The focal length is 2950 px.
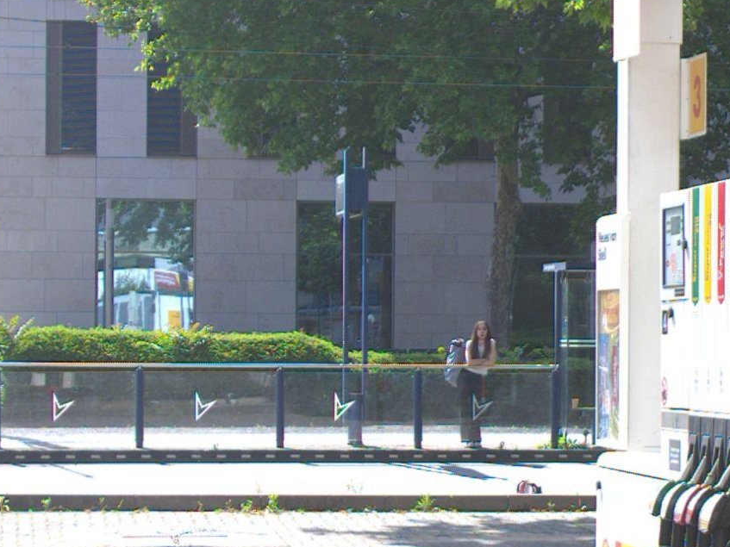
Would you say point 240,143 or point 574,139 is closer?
point 574,139

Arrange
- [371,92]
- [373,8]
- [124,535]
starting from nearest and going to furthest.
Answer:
[124,535]
[373,8]
[371,92]

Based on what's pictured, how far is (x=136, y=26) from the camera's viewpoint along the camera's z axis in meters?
74.1

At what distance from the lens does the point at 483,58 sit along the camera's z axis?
57.7 m

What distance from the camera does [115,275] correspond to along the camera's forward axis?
242ft

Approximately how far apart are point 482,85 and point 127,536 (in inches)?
1450

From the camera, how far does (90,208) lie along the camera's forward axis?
73888 mm

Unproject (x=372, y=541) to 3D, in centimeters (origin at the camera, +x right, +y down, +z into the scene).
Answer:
(6, 192, 2125)

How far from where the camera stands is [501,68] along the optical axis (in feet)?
191

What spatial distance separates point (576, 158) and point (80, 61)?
58.7 ft

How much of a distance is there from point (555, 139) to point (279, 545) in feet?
132

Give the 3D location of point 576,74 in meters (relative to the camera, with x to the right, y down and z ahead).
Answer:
(4.33, -4.05, 60.55)

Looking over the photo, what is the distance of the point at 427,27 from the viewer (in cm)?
6048

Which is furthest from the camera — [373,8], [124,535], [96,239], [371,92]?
[96,239]

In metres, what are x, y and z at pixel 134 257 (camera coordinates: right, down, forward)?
(-5.37, -0.38, 69.16)

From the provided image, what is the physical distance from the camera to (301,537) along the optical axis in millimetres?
21739

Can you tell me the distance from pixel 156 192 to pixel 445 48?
17.5 metres

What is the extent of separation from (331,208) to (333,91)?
49.0ft

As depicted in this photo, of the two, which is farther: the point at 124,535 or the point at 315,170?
the point at 315,170

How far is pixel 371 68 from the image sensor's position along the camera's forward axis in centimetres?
6107

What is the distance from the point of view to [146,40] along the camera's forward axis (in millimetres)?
74067

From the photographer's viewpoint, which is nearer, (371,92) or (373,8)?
(373,8)

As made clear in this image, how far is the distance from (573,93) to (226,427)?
744 inches
